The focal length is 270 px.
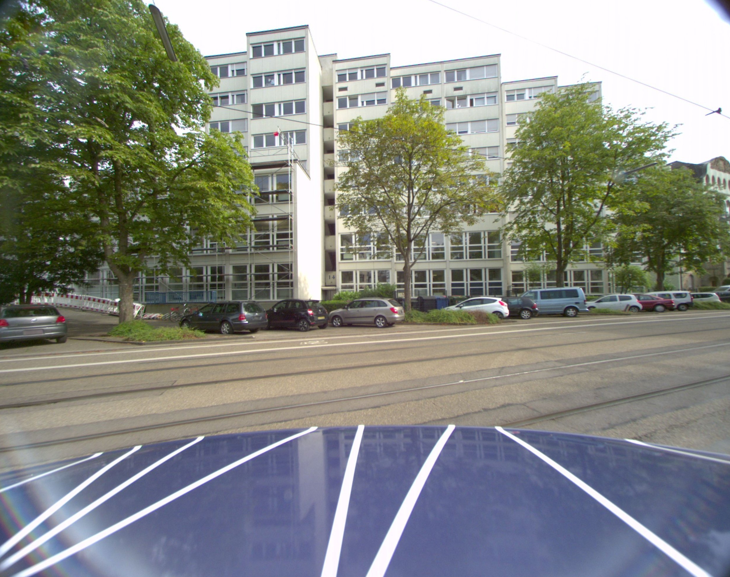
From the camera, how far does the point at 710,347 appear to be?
930cm

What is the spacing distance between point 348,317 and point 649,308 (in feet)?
78.4

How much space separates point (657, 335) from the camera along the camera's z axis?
40.4 ft

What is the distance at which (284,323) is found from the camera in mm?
12709

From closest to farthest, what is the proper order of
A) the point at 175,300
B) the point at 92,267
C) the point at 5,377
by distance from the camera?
the point at 5,377
the point at 92,267
the point at 175,300

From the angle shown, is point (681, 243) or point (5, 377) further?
point (681, 243)

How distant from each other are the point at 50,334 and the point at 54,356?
62.9 inches

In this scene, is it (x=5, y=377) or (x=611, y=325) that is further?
(x=611, y=325)

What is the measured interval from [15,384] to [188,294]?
1693cm

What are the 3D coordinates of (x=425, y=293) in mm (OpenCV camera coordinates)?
(6605, 499, 29614)

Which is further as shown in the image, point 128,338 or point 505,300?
point 505,300

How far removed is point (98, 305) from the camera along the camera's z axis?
746 inches

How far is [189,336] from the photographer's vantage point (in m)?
9.89

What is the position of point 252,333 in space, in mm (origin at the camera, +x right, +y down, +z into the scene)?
(-5159, 2050, 12204)

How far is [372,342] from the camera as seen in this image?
1154 centimetres

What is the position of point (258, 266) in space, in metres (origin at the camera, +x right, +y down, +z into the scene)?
(-8.87, -1.79, 22.03)

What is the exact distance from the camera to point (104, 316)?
18.7 metres

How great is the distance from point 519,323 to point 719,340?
7.52m

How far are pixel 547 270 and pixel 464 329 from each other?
50.4 ft

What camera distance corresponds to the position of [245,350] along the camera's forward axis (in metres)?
8.73

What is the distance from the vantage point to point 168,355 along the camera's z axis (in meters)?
8.24

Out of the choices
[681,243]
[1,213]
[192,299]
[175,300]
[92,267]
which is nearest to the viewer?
[1,213]

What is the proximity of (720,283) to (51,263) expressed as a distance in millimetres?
66068
